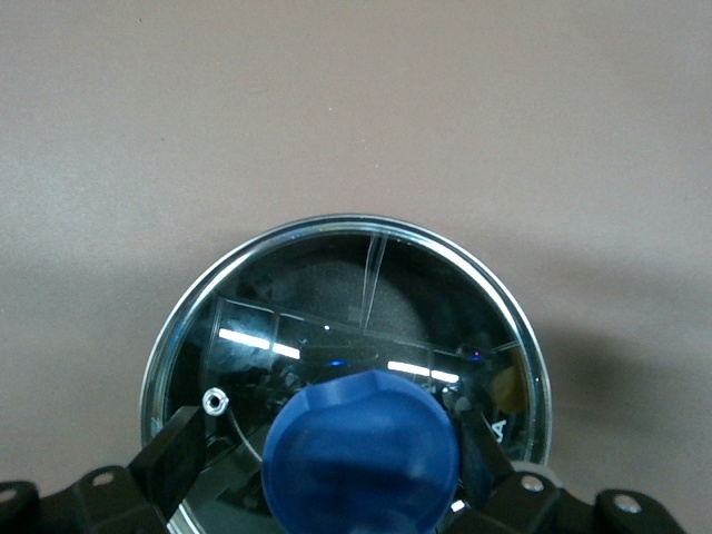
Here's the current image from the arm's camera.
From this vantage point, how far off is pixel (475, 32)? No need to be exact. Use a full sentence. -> From the lens, pixel (475, 32) is about 28 cm away.
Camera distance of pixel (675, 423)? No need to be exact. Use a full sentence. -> The camera sees pixel (675, 423) at a depth of 27 cm.
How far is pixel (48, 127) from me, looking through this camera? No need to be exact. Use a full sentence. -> The depth of pixel (48, 127) is 26 cm.
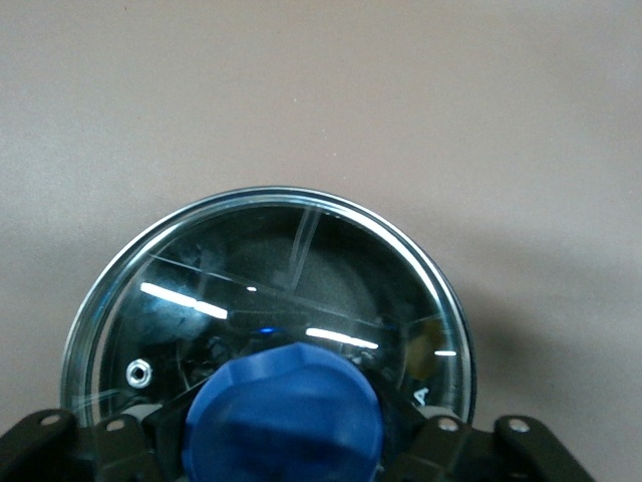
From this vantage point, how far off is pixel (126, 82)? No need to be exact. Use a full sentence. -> From the lens, pixel (126, 82) is about 26 cm away.
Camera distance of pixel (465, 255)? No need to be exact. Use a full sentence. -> The camera sees pixel (465, 255) at a depth of 27 cm.
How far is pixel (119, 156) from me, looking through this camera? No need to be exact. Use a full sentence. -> The depth of pixel (119, 156) is 25 cm.
